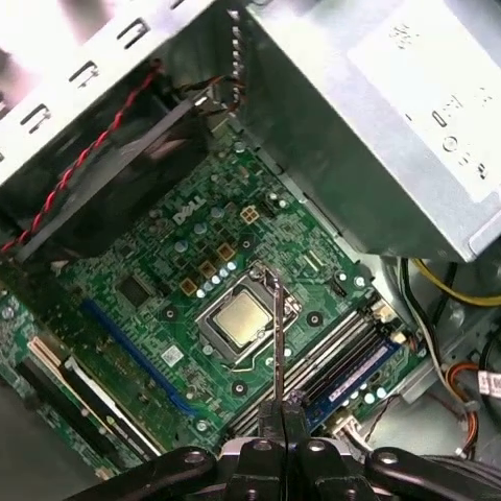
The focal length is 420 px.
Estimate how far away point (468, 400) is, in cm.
29.4
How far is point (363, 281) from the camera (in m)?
0.309
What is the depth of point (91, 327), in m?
0.271
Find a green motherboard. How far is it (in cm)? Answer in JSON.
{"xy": [160, 320], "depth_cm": 30.3}
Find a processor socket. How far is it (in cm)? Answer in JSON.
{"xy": [237, 324], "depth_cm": 30.0}
